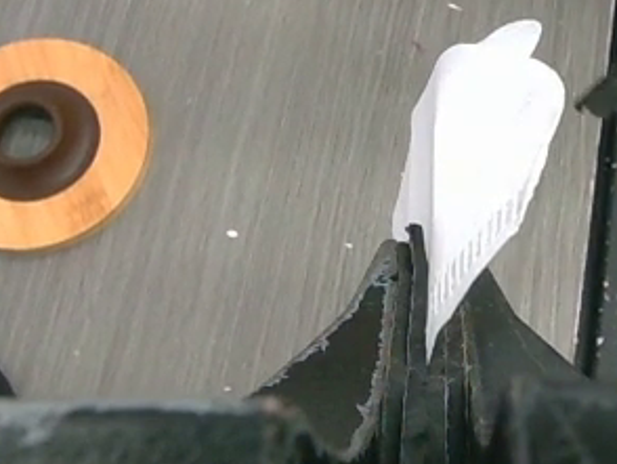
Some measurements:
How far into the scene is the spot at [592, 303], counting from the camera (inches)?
17.0 inches.
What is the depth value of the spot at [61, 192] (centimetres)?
45.3 centimetres.
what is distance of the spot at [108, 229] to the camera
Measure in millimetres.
458 millimetres.
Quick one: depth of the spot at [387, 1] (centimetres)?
48.3 centimetres.
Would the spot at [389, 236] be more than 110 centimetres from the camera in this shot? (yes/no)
No.
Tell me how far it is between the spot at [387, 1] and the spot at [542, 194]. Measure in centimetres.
14.8 centimetres.
